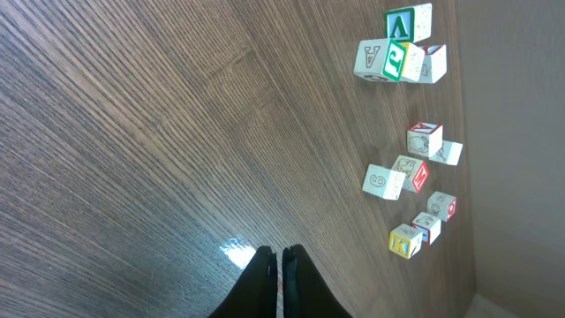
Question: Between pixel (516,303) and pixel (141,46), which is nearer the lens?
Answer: pixel (141,46)

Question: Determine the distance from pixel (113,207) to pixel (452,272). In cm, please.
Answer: 68.4cm

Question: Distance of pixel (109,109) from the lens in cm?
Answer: 14.8cm

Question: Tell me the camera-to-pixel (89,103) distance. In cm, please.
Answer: 14.2cm

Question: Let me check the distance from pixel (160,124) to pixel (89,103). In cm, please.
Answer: 3.5cm

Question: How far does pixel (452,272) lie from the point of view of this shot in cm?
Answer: 61.5cm

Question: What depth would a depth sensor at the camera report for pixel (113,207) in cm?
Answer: 16.0cm

